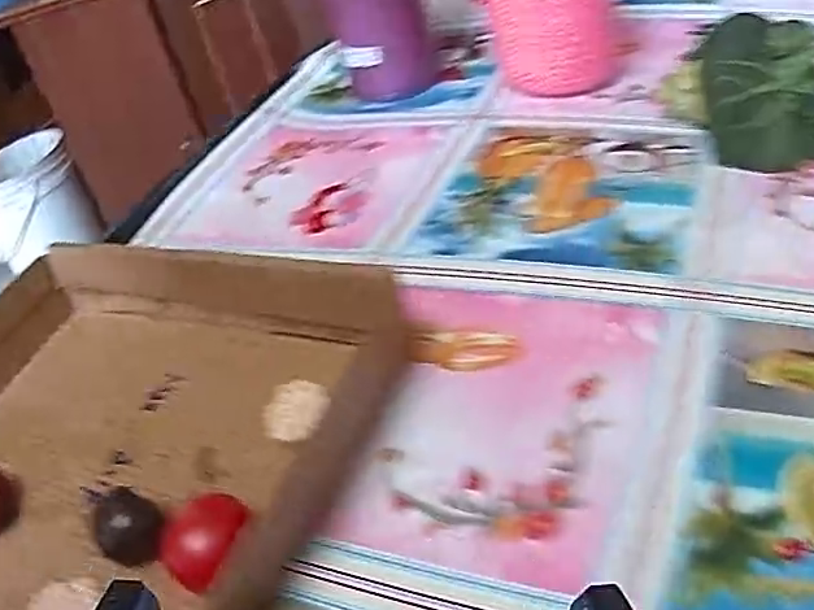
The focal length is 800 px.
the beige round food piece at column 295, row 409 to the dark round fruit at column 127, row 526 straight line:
6.9 centimetres
